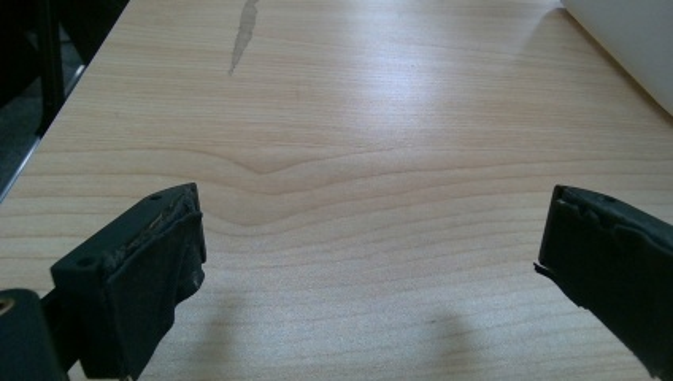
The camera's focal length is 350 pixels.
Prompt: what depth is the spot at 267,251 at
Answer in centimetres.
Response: 12.1 cm.

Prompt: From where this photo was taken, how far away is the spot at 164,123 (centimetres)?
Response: 15.4 cm.

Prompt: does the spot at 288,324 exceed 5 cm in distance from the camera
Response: Yes.

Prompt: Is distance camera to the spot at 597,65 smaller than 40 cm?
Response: Yes.

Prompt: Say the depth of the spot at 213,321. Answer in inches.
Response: 4.1 in.

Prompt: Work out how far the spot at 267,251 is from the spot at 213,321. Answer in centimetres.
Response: 2.8 cm.

